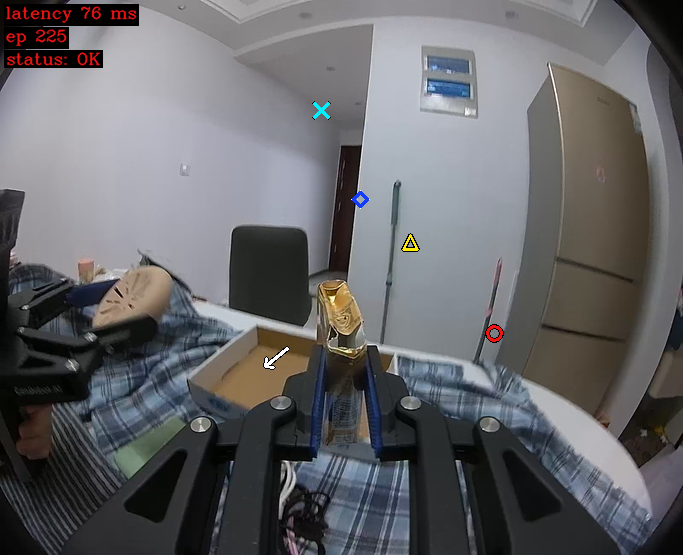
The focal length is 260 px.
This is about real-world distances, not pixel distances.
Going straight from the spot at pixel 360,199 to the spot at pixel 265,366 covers 123 centimeters.
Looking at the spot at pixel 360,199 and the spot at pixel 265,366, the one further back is the spot at pixel 360,199.
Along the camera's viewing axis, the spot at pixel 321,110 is 308 centimeters out.
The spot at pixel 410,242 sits 137 centimeters from the camera.
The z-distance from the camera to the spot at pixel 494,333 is 128 centimeters.
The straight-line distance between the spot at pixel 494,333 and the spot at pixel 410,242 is 71 centimeters.
